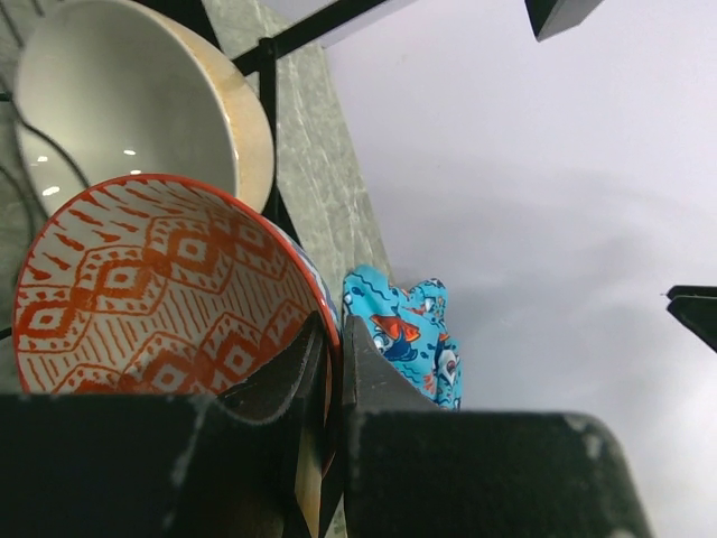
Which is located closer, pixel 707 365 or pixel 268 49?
pixel 268 49

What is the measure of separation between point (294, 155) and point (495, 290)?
358mm

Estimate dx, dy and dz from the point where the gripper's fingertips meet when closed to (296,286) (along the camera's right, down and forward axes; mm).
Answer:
(-15, -13, 1)

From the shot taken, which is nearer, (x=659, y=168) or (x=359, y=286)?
(x=359, y=286)

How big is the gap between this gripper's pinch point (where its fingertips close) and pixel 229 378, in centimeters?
5.6

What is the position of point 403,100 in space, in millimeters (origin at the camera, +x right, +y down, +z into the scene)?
(67, -246, 627)

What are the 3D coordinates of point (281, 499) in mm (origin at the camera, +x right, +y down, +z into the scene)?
(-10, 31, 60)

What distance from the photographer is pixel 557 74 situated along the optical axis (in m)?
0.556

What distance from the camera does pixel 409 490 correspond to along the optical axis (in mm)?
30

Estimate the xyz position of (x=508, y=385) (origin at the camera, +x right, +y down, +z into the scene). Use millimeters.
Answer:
(231, 173, 668)

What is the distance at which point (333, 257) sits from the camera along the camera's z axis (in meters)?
0.486

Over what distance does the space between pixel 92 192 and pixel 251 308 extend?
0.066 meters

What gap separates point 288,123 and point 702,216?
0.515 metres

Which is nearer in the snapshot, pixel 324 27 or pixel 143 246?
pixel 143 246

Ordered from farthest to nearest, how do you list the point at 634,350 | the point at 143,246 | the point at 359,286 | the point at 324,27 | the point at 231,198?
the point at 634,350
the point at 359,286
the point at 324,27
the point at 143,246
the point at 231,198

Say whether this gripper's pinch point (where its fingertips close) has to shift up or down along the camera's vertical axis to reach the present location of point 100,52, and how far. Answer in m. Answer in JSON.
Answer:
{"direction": "up", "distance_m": 0.109}

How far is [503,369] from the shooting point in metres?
0.664

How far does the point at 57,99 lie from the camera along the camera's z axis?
19.2 centimetres

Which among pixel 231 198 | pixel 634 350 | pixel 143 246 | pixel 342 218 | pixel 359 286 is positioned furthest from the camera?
pixel 634 350

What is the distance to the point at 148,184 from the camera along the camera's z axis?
14.0 cm

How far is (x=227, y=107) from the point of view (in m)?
0.158

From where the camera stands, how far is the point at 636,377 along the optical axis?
603 millimetres

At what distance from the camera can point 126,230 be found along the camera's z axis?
155 millimetres

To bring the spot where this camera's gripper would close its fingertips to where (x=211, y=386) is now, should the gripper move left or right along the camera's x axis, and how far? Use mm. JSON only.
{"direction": "left", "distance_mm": 52}

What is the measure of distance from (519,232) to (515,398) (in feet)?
0.836

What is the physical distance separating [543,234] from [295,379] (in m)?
0.587

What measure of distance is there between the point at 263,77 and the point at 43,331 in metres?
0.173
